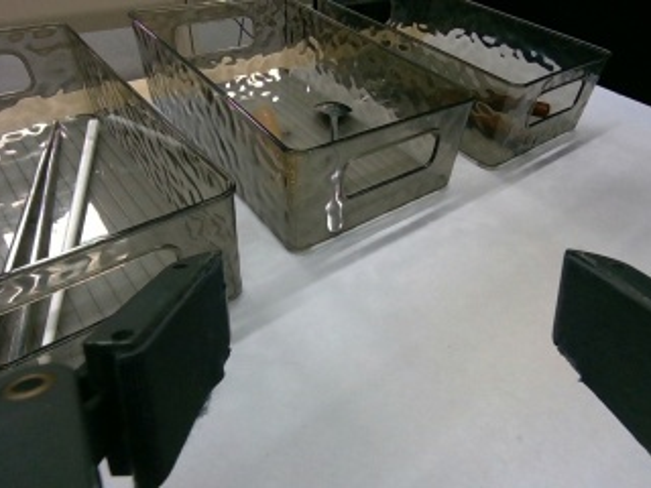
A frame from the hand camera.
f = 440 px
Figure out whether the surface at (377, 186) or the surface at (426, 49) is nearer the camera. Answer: The surface at (377, 186)
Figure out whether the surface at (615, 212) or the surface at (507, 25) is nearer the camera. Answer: The surface at (615, 212)
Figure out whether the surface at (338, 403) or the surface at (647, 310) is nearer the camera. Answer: The surface at (647, 310)
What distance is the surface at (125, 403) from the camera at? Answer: Around 2.6 inches
